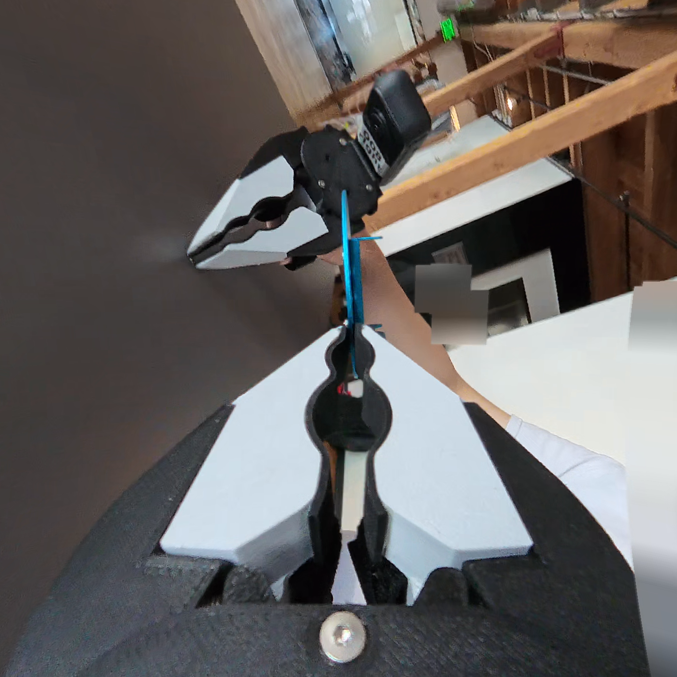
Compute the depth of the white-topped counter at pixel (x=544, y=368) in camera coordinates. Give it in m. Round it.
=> 2.7m
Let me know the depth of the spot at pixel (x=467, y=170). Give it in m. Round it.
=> 2.4m
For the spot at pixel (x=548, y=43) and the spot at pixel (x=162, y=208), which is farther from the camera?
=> the spot at pixel (x=548, y=43)
